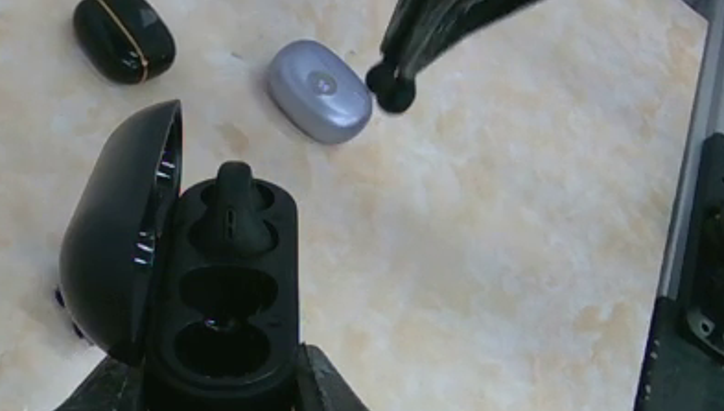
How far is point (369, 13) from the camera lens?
0.538 meters

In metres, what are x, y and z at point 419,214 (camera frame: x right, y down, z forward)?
(0.030, 0.006, 0.472)

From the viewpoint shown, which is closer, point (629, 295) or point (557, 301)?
point (557, 301)

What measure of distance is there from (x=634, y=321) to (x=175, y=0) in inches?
13.30

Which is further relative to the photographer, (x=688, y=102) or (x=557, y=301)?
(x=688, y=102)

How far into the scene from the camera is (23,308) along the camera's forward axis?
32.2 centimetres

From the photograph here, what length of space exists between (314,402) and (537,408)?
36.0 cm

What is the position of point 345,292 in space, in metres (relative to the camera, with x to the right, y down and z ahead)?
(-0.010, 0.045, 0.417)

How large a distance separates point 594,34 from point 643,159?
11.3cm

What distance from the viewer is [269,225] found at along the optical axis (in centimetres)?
14.2

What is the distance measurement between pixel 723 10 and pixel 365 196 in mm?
482

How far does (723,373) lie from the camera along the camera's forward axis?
532 millimetres

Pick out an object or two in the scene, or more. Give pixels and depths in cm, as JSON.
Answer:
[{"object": "open black charging case", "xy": [220, 345], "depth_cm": 12.0}]

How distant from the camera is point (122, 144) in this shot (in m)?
0.139

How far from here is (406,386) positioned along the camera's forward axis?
0.408 meters

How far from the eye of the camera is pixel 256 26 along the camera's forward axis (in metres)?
0.479

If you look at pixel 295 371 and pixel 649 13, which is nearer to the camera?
pixel 295 371

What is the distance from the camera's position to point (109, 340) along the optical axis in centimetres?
10.9
